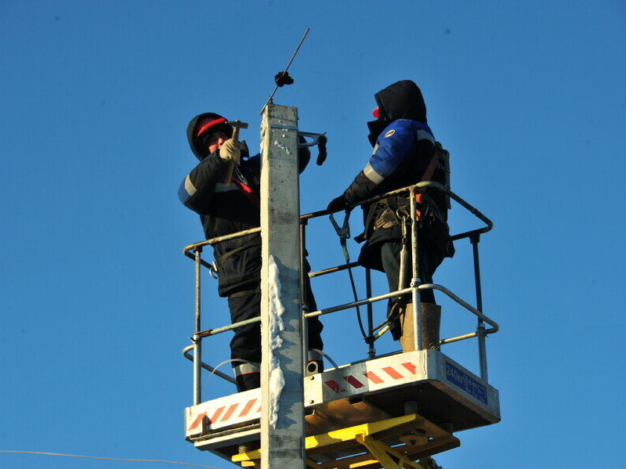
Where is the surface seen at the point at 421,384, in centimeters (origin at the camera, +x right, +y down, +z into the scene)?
(83, 114, 1654)

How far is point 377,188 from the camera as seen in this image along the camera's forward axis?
18345 mm

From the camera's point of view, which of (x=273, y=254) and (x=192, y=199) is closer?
(x=273, y=254)

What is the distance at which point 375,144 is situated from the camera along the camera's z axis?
63.3 feet

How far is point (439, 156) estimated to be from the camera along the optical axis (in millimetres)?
19168

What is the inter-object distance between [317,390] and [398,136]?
2.61 m

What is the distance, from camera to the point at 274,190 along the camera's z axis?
15756mm

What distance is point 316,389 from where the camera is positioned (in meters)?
17.1

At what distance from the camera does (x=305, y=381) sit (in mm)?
17297

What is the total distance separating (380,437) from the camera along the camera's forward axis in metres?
17.6

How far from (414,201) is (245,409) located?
2170 millimetres

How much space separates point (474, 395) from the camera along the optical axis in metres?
17.4

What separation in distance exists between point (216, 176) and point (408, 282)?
6.76ft

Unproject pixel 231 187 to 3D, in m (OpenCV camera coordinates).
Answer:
(-0.73, -0.42, 19.44)

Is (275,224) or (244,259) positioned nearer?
(275,224)

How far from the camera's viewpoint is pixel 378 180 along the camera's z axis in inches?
718

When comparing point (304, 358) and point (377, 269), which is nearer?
point (304, 358)

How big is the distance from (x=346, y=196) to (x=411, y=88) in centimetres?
139

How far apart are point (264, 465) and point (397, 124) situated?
5194mm

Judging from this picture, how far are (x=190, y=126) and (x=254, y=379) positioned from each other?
10.3 ft

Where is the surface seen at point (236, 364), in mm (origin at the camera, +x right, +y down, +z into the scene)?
(-652, 1104, 18414)
